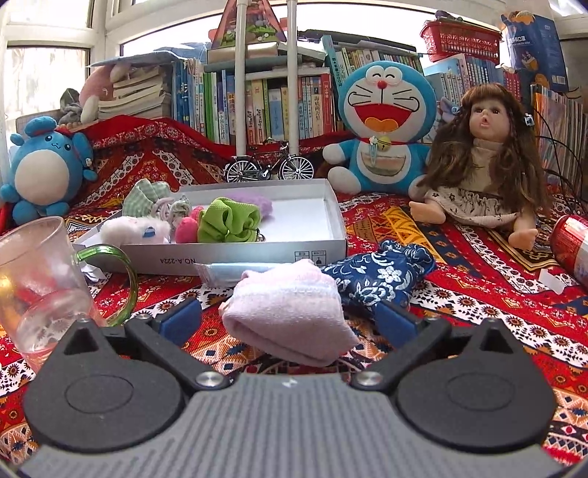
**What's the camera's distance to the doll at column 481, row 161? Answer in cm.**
Approximately 30.9 cm

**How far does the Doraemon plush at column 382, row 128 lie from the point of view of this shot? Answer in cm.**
Approximately 40.7 cm

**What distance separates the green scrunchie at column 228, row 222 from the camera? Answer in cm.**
Approximately 23.9 cm

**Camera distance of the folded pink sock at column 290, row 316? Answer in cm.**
Approximately 13.9 cm

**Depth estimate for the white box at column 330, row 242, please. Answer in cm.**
Approximately 22.5 cm

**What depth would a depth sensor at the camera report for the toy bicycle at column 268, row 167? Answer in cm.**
Approximately 53.7 cm

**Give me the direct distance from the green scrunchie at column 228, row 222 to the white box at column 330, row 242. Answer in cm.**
Approximately 9.1 cm

